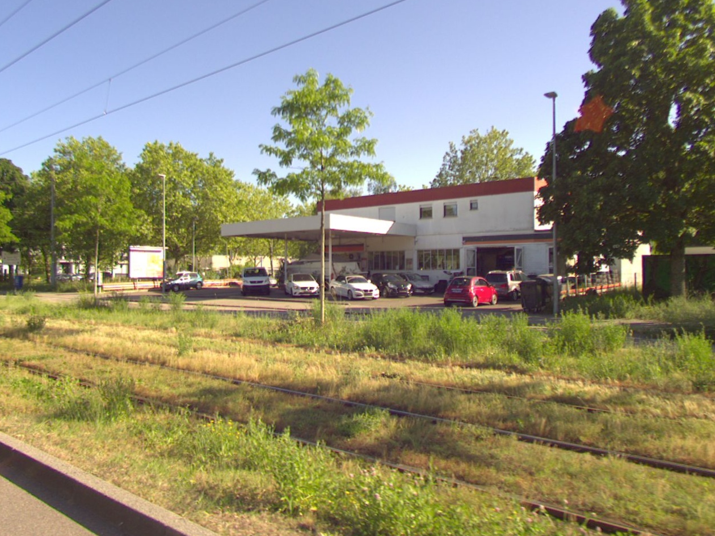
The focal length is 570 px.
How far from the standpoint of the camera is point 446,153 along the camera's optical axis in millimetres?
74128

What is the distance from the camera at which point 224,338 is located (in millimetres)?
11823

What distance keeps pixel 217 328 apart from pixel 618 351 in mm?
8619

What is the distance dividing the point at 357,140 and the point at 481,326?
5.52m

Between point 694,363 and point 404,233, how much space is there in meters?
34.7

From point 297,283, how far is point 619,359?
27.6m

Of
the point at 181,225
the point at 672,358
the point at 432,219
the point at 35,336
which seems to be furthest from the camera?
the point at 181,225

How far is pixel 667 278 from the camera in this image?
85.2ft

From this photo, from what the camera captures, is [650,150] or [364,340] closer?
[364,340]

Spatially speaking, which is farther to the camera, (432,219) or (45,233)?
(45,233)

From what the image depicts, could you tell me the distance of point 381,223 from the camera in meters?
38.9

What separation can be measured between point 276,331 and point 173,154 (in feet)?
153

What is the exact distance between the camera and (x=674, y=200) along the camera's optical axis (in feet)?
68.0

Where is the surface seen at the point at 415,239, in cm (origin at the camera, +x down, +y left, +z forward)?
(-210, -418, 4248)

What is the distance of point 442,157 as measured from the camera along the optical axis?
7389 cm

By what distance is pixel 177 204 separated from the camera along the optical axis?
5131cm

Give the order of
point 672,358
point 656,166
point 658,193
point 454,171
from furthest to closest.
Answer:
point 454,171 > point 656,166 > point 658,193 > point 672,358

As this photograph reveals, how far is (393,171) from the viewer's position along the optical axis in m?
13.7

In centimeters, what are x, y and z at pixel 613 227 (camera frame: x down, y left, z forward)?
(-143, -927, 2148)

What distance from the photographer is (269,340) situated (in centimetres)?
1208

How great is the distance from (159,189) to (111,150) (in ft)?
28.1

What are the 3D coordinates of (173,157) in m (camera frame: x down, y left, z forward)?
(-10.81, 18.59, 55.70)

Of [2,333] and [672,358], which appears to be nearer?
[672,358]
